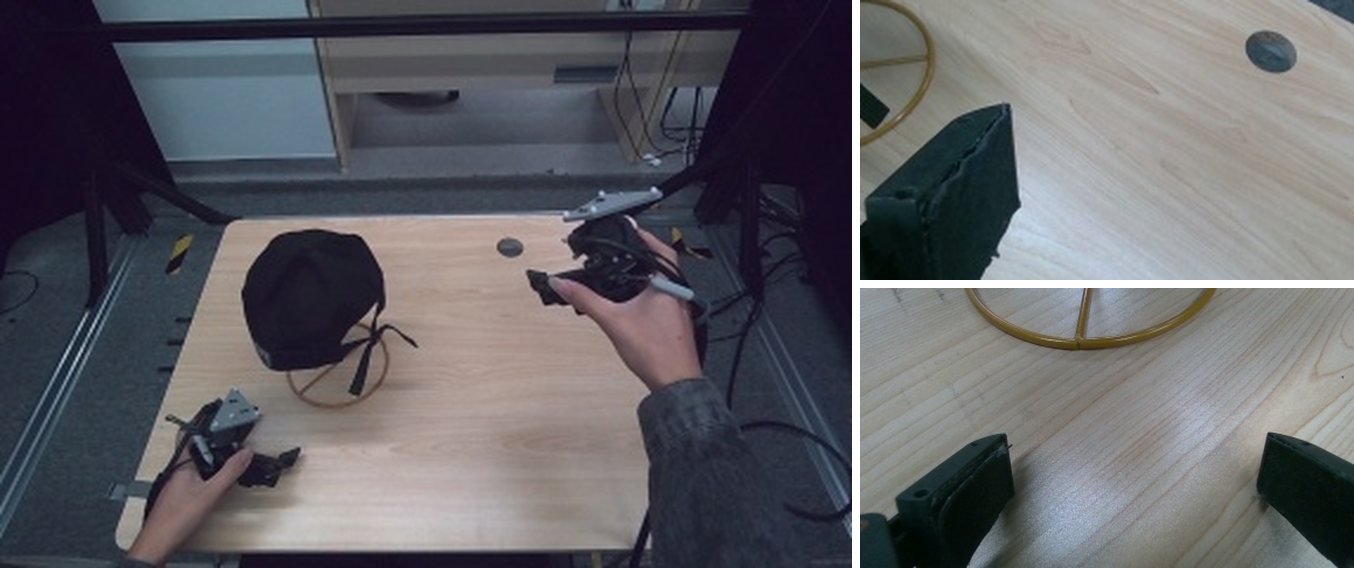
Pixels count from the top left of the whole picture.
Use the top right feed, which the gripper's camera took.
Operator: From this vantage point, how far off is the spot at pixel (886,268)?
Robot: 2.6 inches.
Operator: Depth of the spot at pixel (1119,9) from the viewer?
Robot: 17.0 inches.
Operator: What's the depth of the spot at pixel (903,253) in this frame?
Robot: 2.6 inches.
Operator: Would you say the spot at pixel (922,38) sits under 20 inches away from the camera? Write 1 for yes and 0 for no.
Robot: 1
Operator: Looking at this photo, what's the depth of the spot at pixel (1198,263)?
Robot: 13.1 inches.
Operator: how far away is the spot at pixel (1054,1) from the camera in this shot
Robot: 17.1 inches.
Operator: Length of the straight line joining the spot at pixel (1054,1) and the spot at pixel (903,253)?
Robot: 15.6 inches.
